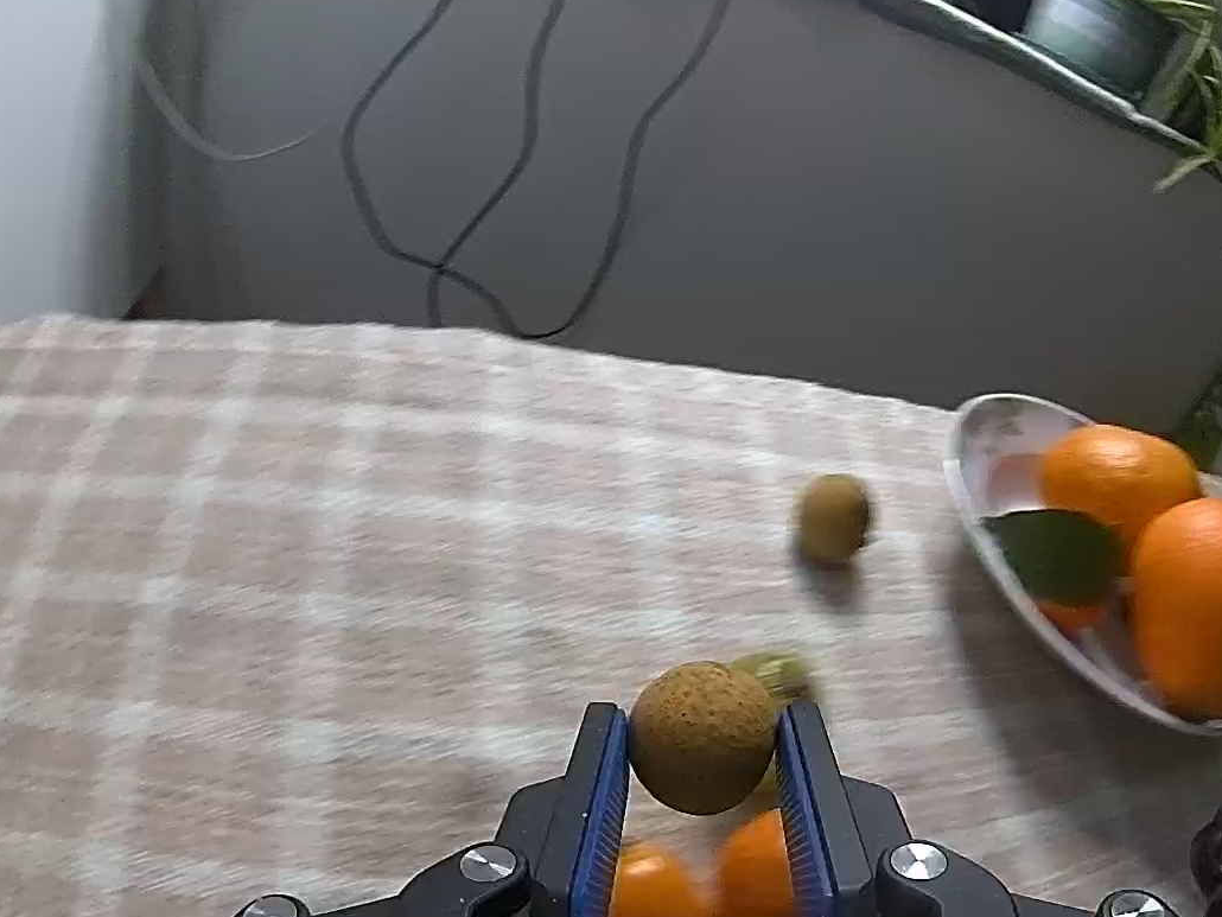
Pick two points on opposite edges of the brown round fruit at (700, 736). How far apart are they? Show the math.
Real size: about 2.5 cm
Edge pixels: (687, 813), (714, 662)
Size in pixels = sqrt((714 - 687)^2 + (813 - 662)^2) = 153 px
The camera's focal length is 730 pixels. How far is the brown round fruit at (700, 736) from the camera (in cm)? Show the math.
Depth = focal length * real size / size in pixels = 730 * 2.5 / 153 = 11.9 cm
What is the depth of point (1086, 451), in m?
0.26
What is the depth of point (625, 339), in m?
0.61
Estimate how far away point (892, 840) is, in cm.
8.5
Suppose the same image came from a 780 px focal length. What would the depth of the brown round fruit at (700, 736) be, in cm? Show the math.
Depth = focal length * real size / size in pixels = 780 * 2.5 / 153 = 12.7 cm
